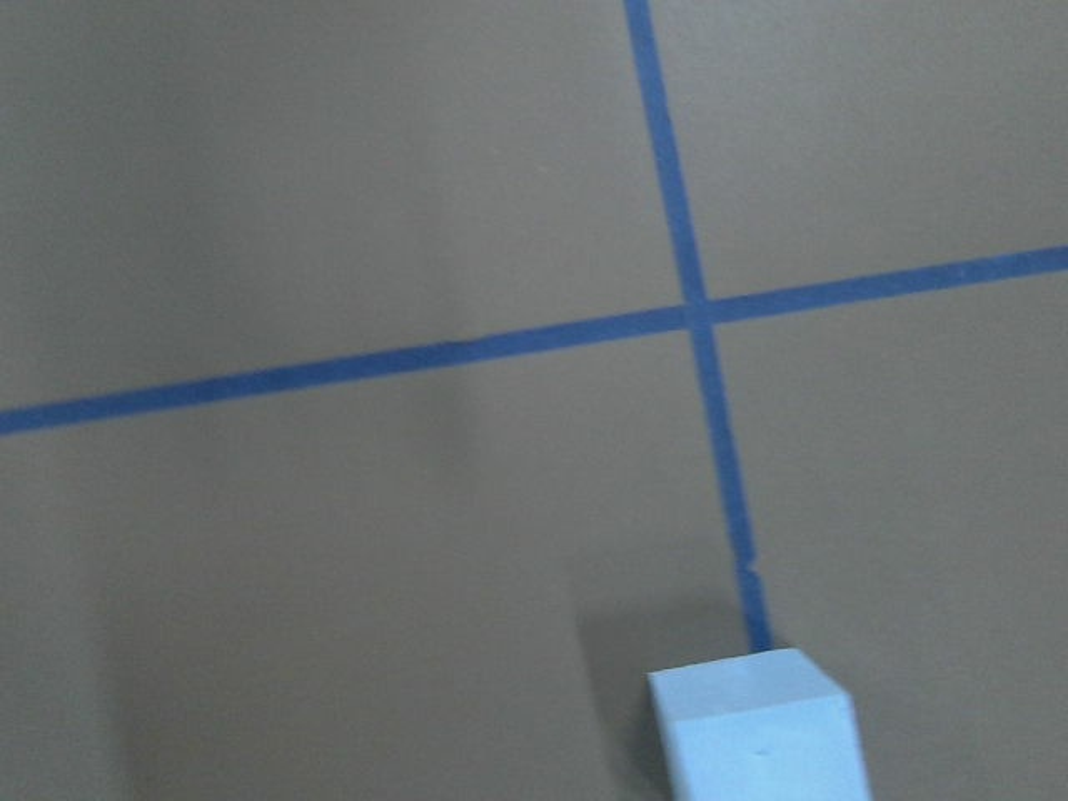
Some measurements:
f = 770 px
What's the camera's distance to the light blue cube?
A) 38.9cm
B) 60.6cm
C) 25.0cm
C
